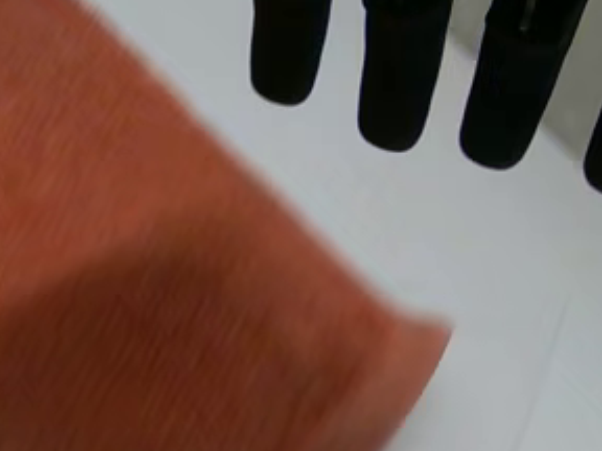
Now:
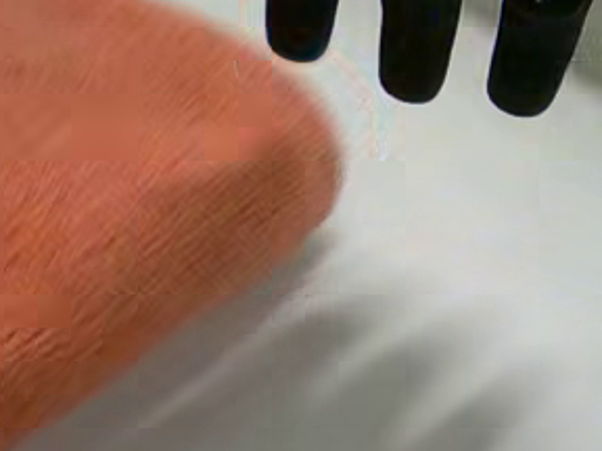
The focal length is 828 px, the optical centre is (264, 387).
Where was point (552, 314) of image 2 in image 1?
out of view
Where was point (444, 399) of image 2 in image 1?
out of view
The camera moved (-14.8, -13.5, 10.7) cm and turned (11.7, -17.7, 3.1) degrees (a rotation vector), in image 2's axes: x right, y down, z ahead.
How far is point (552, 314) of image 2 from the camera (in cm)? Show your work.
In image 1: out of view, so can't triangulate
Depth ≈ 28.9 cm
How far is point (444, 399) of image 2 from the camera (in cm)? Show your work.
In image 1: out of view, so can't triangulate
Depth ≈ 23.0 cm
